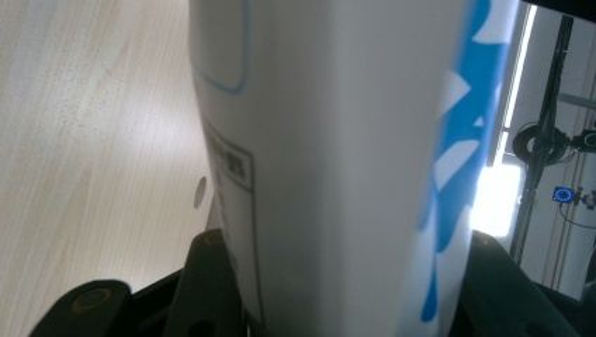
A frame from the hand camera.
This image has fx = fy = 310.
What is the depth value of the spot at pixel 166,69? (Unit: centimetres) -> 26.3 centimetres
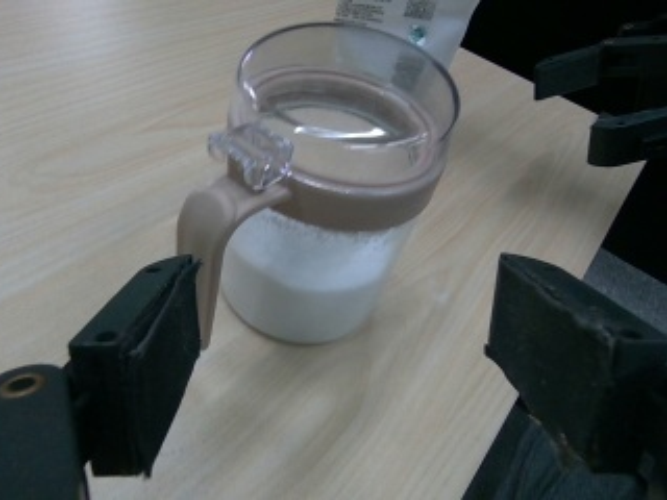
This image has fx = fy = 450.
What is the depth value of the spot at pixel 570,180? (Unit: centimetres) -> 35.4 centimetres
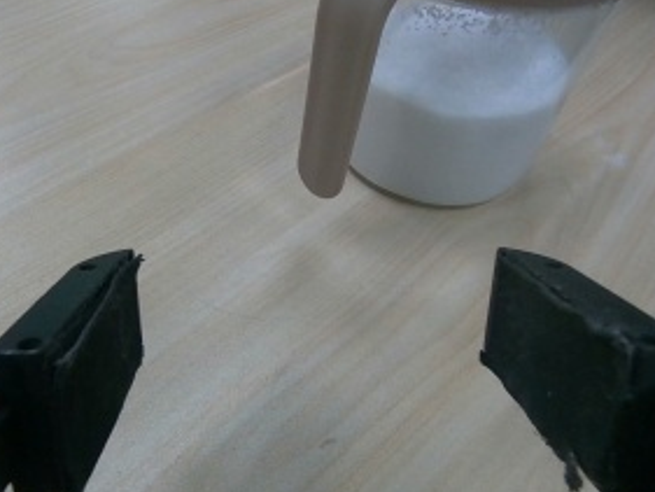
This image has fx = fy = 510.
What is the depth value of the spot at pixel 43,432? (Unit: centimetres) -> 6.3 centimetres
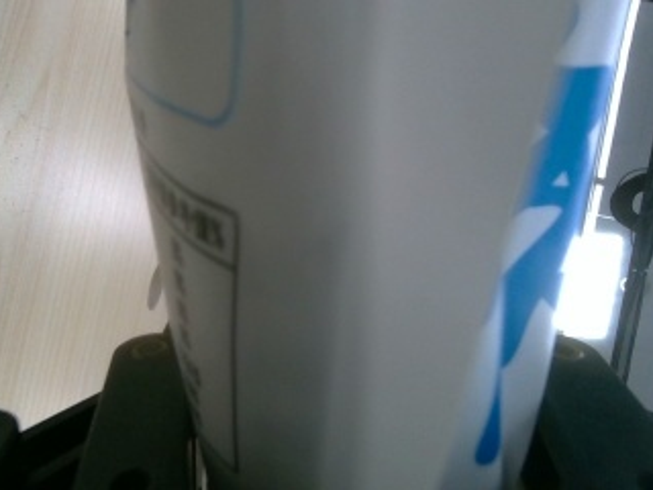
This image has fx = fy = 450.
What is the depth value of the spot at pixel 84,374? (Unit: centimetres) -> 30.3 centimetres
